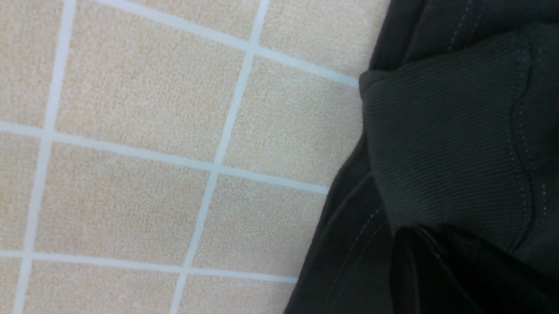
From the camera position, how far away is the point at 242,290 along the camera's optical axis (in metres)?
0.15

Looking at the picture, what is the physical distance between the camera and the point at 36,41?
0.10 m

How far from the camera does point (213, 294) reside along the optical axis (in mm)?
144

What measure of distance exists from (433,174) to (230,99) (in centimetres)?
6.4

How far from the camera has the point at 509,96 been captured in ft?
0.36

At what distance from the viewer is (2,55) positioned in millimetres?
98

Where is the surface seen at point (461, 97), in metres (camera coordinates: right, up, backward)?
(0.051, 0.018, -0.111)

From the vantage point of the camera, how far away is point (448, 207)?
0.380ft

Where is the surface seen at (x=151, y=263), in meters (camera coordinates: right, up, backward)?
(-0.043, -0.034, -0.132)

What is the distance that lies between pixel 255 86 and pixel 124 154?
44 millimetres

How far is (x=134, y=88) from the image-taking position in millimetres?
110

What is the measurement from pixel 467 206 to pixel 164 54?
96mm

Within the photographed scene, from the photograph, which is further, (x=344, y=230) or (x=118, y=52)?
(x=344, y=230)

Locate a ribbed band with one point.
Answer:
(445, 152)

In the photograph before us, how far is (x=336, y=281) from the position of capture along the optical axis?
0.491 ft

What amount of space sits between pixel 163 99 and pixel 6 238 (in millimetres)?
61

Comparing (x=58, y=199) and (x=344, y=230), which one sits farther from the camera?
(x=344, y=230)
